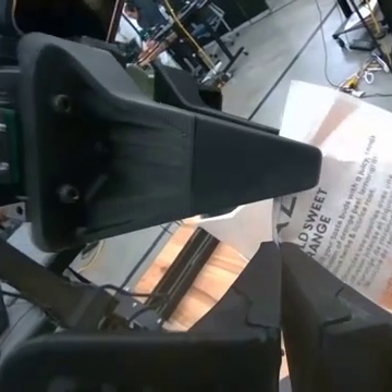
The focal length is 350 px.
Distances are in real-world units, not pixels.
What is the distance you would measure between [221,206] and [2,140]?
0.062 meters

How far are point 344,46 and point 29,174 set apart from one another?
3.351 metres

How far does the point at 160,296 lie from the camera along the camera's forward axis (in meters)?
0.675

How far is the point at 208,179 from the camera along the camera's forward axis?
4.06 inches

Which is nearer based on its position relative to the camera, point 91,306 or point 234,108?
point 91,306

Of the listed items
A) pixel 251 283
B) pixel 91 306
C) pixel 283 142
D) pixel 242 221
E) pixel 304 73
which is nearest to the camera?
pixel 251 283

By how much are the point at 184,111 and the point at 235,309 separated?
0.060 m

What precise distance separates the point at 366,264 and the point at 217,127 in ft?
0.219

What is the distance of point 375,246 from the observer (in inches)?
4.33

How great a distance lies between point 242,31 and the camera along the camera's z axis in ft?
18.634

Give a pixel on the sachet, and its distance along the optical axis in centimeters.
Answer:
[378,209], 10.8 centimeters

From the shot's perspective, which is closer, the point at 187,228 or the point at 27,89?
the point at 27,89

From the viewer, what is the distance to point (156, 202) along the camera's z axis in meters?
0.109

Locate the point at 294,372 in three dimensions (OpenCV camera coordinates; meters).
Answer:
(0.023, 0.041, 0.080)

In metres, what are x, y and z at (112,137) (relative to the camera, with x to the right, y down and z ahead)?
(-0.025, -0.018, 0.112)

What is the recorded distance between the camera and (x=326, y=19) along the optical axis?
367.7 centimetres

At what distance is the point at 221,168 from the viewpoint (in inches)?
4.02

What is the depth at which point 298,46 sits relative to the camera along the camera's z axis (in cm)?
373.9
